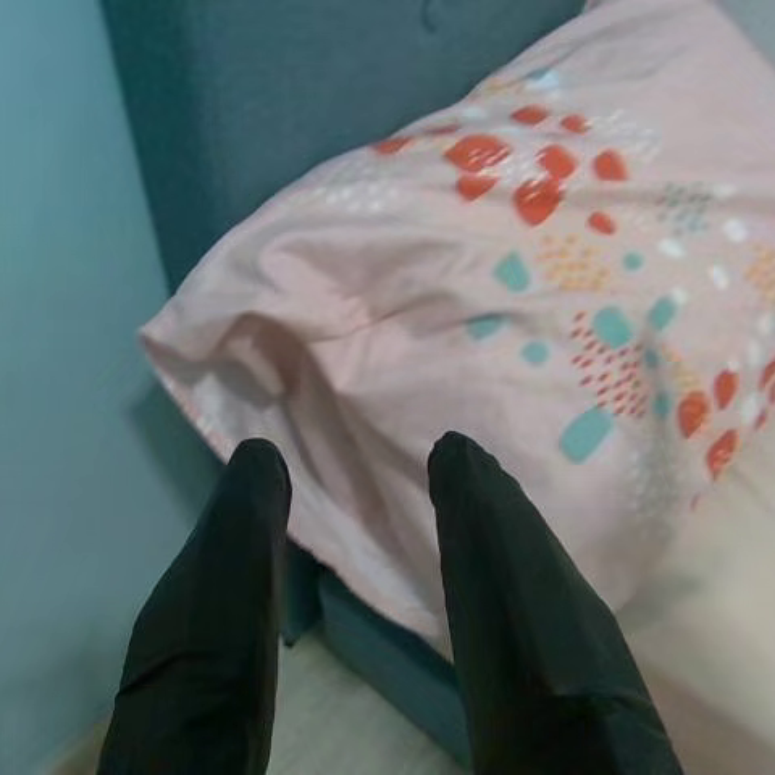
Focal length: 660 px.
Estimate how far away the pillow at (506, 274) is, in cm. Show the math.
Real span ≈ 31.1 cm
Endpoints: (394, 137), (693, 503)
Span in the image = √((693 - 394)² + (503 - 137)²) = 473 px
Depth = focal length × real span / span in the image = 660 × 31.1 / 473 = 43.4 cm
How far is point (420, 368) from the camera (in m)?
0.388
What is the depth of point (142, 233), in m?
0.481
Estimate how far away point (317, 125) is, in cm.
43.8
